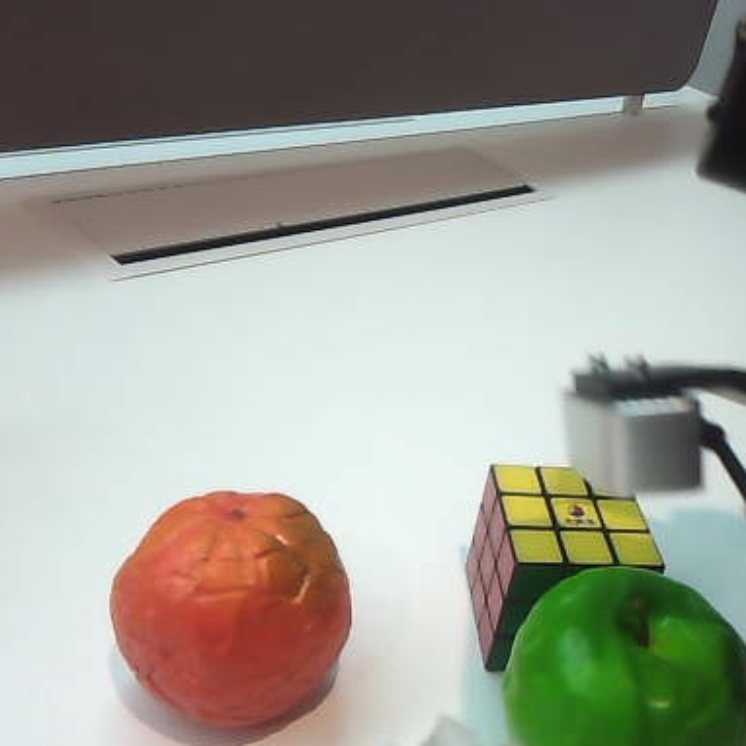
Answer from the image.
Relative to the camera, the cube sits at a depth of 324 millimetres.
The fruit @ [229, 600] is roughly 73 millimetres across.
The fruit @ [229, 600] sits 260 millimetres from the camera.
